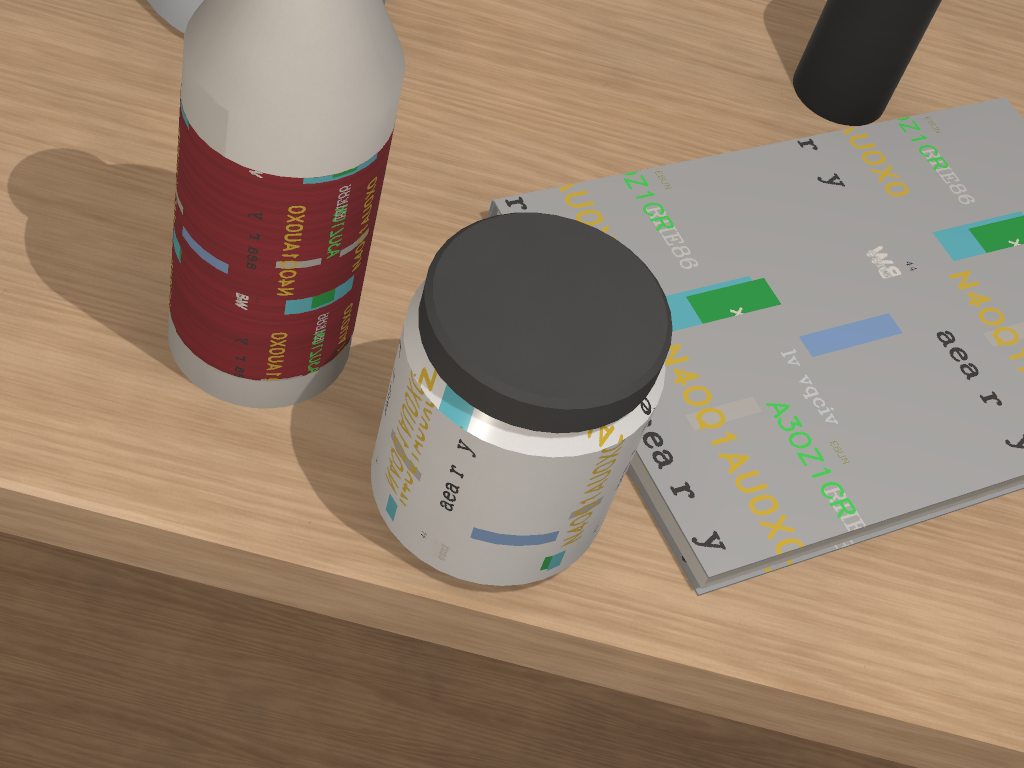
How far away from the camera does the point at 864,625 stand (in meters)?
0.517

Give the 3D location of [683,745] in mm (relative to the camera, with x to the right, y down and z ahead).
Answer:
(126, 265, 1179)

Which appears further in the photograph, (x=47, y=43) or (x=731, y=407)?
(x=47, y=43)

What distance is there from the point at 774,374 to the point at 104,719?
0.698 metres

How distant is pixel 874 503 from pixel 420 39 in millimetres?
262

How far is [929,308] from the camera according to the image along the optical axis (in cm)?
59.3

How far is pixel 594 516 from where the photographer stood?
1.577 feet

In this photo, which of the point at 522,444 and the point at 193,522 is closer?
the point at 522,444

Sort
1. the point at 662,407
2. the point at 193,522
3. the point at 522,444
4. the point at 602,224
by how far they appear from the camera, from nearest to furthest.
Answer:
the point at 522,444, the point at 193,522, the point at 662,407, the point at 602,224

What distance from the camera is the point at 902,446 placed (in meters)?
0.550

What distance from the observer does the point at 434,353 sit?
435 mm

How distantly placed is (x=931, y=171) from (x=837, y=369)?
12.1cm

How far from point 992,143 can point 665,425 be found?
0.726 ft

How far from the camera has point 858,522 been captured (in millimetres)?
526

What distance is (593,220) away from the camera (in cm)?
58.5

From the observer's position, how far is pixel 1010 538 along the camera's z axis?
551mm

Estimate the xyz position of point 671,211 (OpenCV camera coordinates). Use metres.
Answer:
(0.059, -0.064, 0.596)
